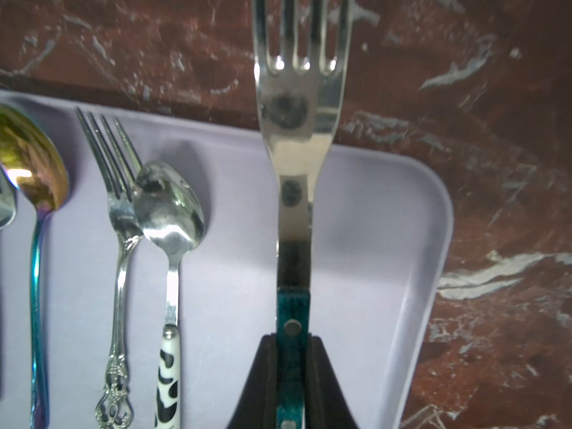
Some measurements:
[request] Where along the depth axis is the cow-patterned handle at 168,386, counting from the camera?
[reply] 15.4 cm.
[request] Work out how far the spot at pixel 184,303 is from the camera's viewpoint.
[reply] 15.4 cm.
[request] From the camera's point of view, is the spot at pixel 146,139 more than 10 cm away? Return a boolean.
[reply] True
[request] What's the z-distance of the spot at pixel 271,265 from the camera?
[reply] 14.4 cm.
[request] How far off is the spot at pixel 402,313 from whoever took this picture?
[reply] 14.4 cm.
